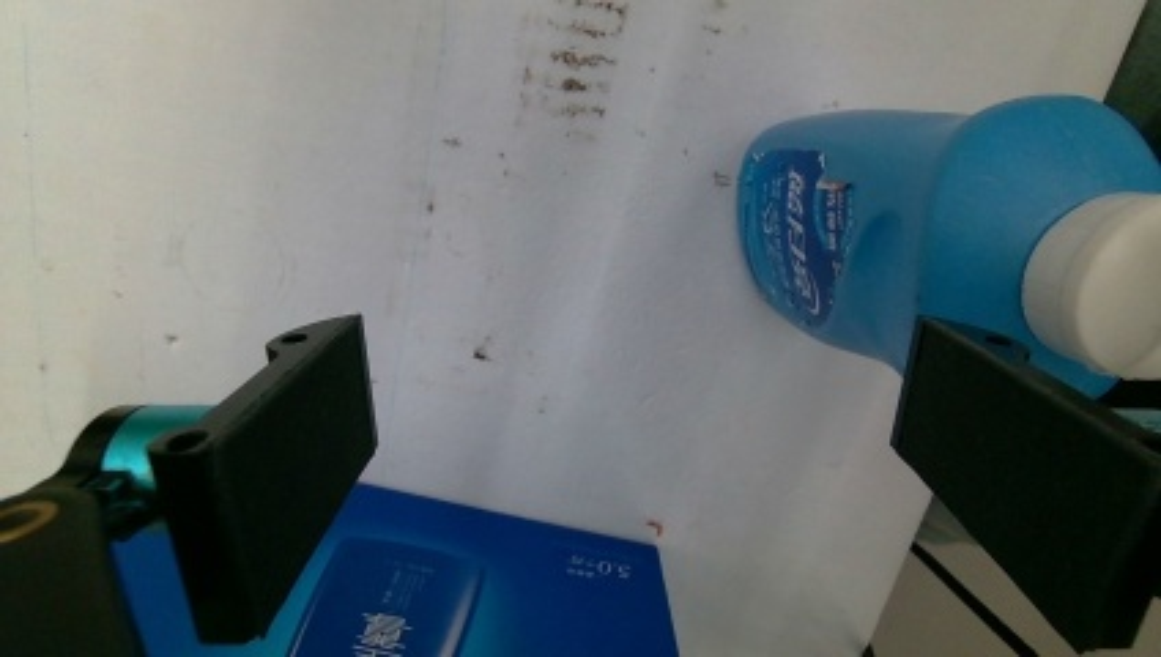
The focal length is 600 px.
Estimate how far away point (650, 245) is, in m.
0.286
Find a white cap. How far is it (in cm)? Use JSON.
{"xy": [1093, 264], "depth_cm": 10.2}
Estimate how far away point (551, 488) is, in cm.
32.0
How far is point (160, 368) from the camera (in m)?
0.299
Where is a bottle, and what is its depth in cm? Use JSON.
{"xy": [973, 220], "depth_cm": 12.3}
